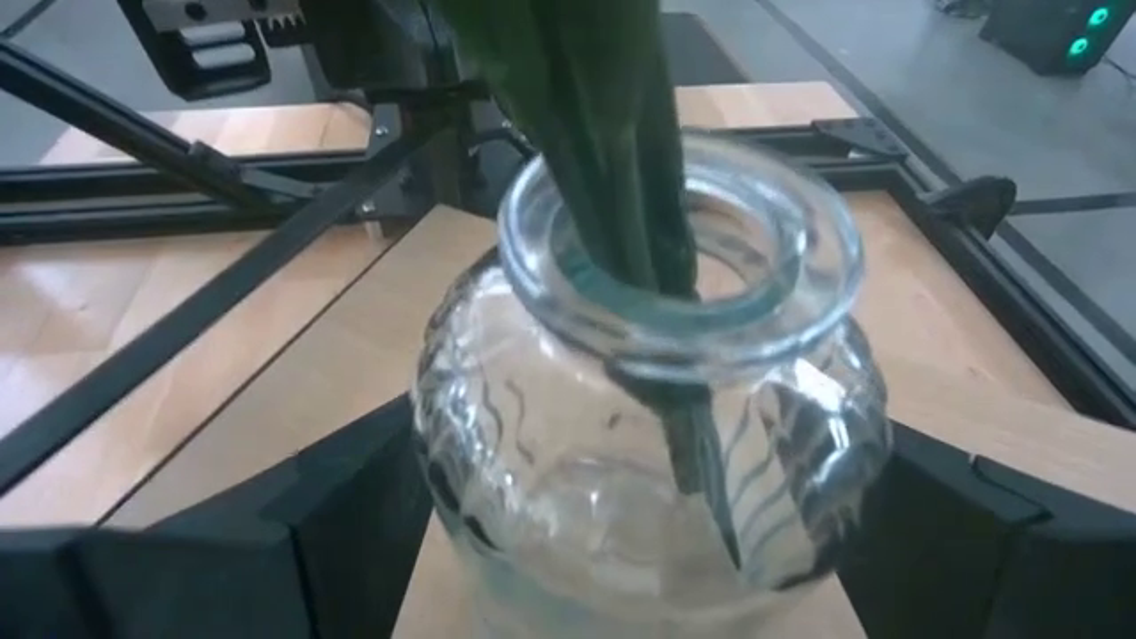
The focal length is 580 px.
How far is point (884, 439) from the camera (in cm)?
7.7
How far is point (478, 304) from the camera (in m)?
0.082
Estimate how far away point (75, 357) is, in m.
0.341
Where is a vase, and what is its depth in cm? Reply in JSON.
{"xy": [597, 556], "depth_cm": 7.3}
